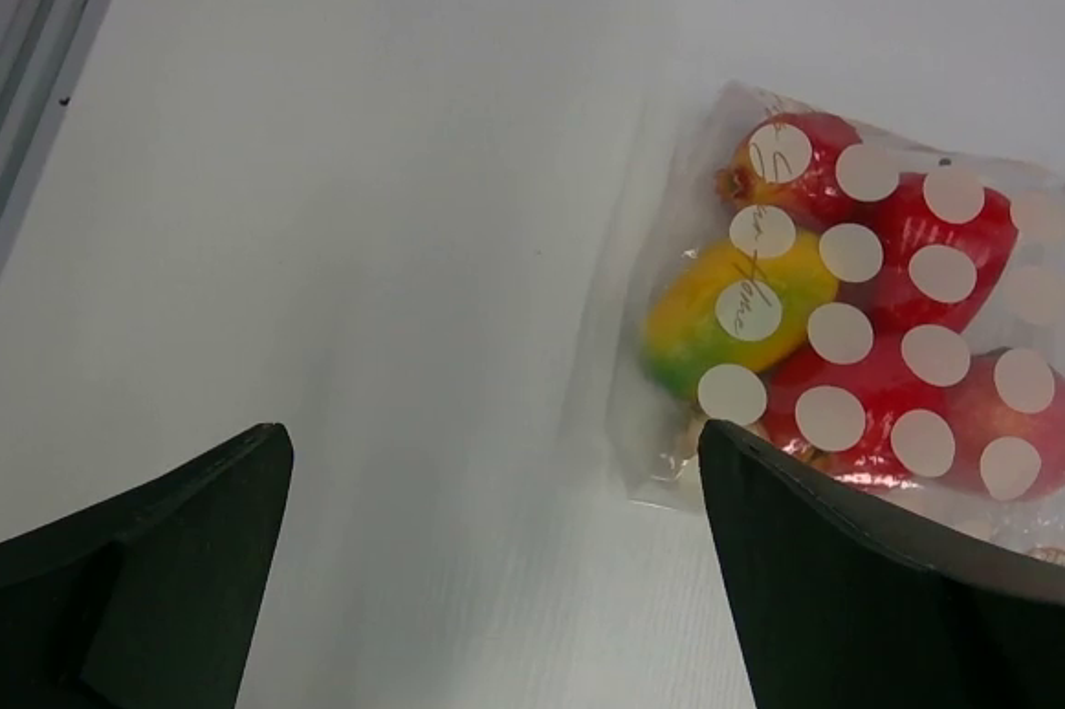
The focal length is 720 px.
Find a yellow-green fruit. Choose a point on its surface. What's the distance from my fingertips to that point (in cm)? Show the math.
Where the fingertips would meet: pixel (492, 441), depth: about 14.9 cm
Yellow-green fruit: pixel (701, 330), depth: about 32.8 cm
Forward = object depth - fingertip depth = 32.8 - 14.9 = 17.9 cm
Right of the fingertips: about 9.7 cm
Down from the fingertips: about -2.8 cm
Total distance = sqrt(forward^2 + right^2 + down^2) = sqrt(17.9^2 + 9.7^2 + (-2.8)^2) = 20.6 cm
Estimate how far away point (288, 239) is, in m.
0.38
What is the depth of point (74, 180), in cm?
37.4
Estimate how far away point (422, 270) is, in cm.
37.9
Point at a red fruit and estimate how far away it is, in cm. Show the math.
Position in the image: (781, 169)
Edge pixels: (786, 210), (791, 115)
Size in the image = sqrt((791 - 786)^2 + (210 - 115)^2) = 95 px
True size: about 4.8 cm
Depth = focal length * true size / size in the image = 720 * 4.8 / 95 = 36.4 cm
